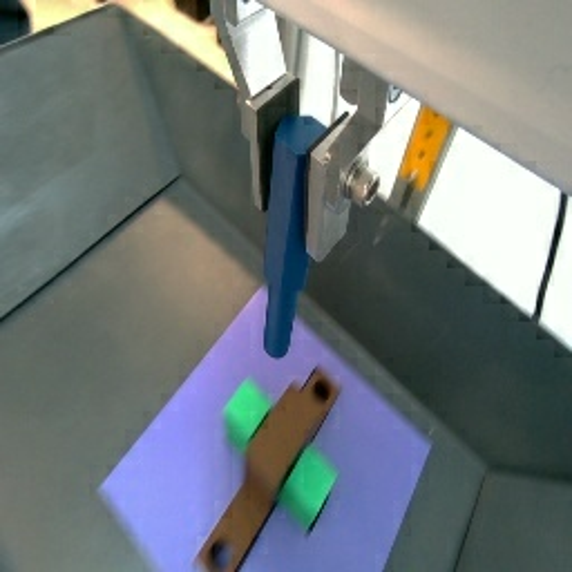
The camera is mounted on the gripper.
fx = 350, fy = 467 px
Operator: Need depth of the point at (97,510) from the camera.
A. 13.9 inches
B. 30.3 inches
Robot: A
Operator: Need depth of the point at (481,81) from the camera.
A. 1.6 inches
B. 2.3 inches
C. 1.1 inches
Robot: B
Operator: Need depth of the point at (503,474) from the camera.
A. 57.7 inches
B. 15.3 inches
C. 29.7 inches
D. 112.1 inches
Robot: B
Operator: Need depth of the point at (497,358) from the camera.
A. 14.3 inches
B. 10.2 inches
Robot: A
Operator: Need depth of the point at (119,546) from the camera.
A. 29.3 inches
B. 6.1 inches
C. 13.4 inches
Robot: C
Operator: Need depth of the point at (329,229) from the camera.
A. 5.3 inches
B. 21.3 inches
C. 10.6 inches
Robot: A
